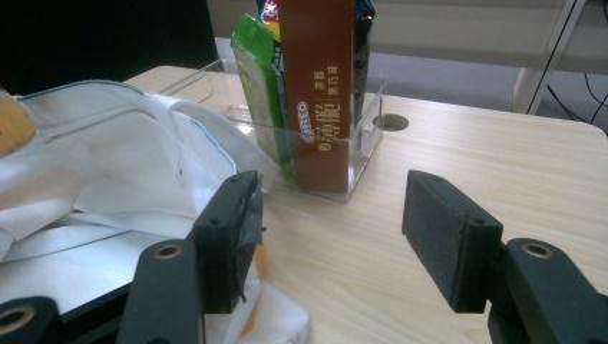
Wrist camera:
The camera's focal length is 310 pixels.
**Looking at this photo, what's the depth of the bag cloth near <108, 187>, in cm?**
31.9 cm

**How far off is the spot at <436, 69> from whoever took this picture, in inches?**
82.3 in

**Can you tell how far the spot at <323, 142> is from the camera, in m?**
0.281 m

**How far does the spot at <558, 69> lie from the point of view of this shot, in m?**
1.244 m

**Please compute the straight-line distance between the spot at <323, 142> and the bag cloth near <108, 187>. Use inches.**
8.9 in

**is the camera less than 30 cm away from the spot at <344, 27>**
yes

